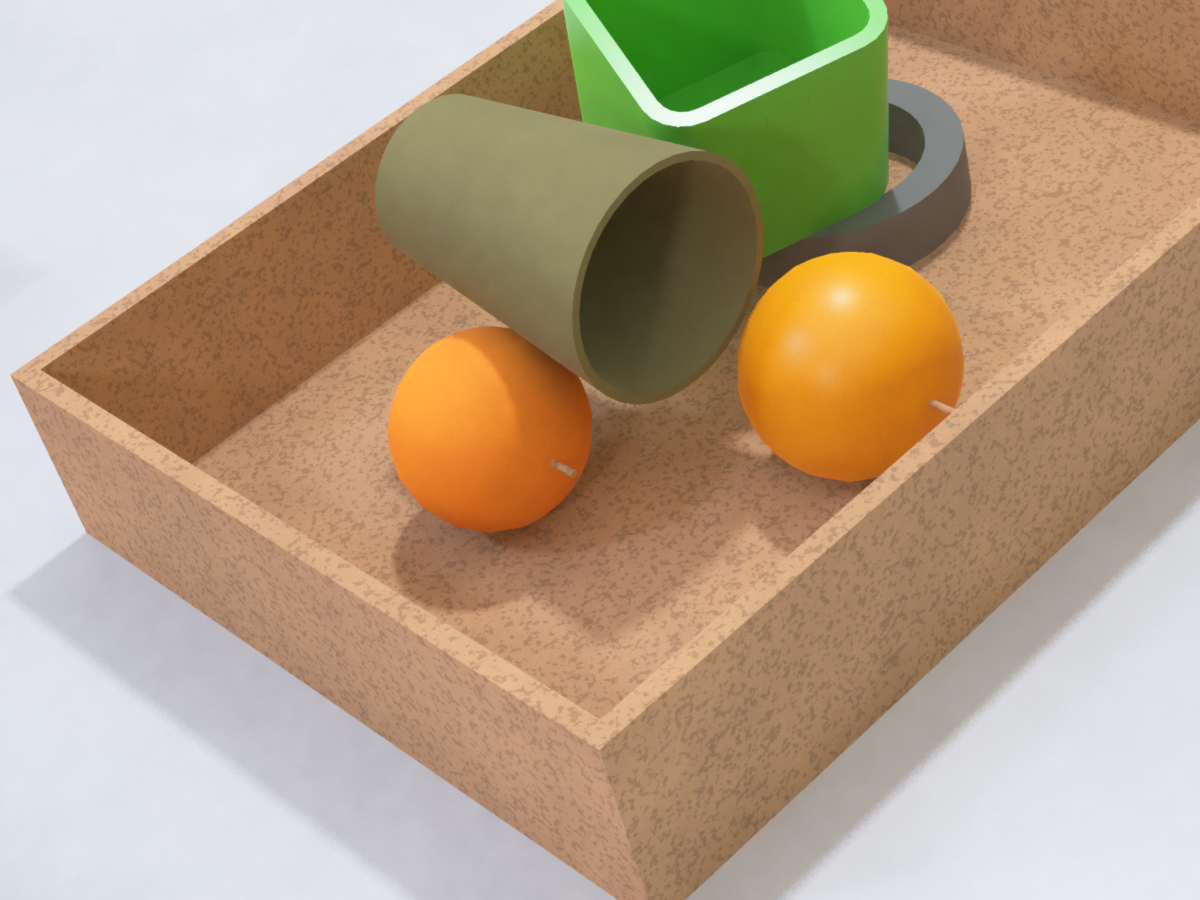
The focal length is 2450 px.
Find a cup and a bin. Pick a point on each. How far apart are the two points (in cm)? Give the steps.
Cup: at (543, 221), depth: about 76.1 cm
Bin: at (764, 126), depth: about 82.1 cm
Gap in the image plane: about 8.2 cm
Depth gap = 82.1 - 76.1 = 6.0 cm
Distance = sqrt(gap in the image plane^2 + depth gap^2) = sqrt(8.2^2 + 6.0^2) = 10.2 cm
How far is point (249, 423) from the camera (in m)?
0.912
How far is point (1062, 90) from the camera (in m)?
0.960
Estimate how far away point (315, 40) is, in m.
1.129
